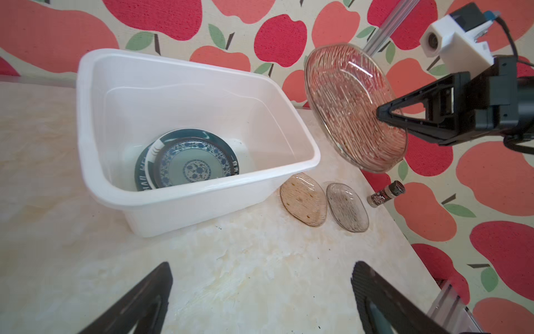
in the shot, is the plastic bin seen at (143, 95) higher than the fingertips Yes.
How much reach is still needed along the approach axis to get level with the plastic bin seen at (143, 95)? About 27.6 cm.
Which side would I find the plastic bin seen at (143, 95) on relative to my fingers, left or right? Left.
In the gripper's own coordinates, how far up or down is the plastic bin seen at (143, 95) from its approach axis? 4.1 cm up.
